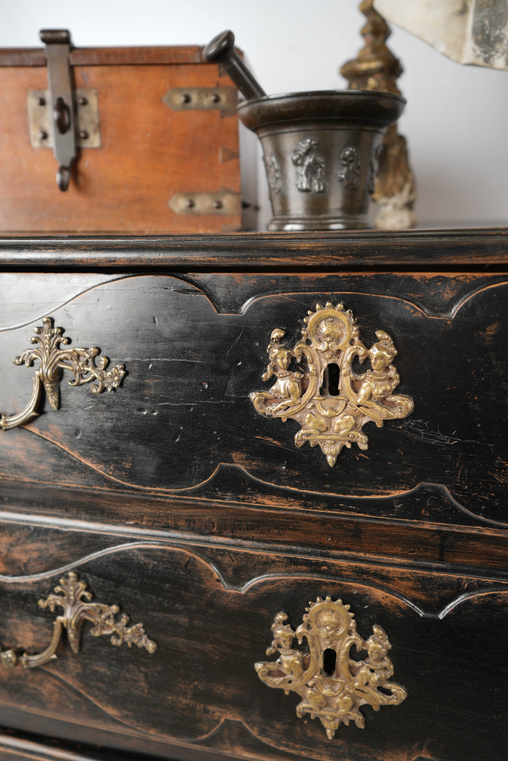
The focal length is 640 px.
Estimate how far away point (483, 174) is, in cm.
72.8
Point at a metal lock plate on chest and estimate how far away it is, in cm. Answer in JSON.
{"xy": [80, 114], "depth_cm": 59.2}
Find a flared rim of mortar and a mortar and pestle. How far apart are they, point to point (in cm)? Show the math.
Flared rim of mortar: at (324, 108), depth: about 46.4 cm
Mortar and pestle: at (312, 145), depth: about 48.4 cm
Difference across the image: about 2.1 cm
Depth difference = 48.4 - 46.4 = 2.0 cm
Straight-line distance = sqrt(difference across the image^2 + depth difference^2) = sqrt(2.1^2 + 2.0^2) = 2.9 cm
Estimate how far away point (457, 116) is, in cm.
72.1
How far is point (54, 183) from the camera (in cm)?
61.1
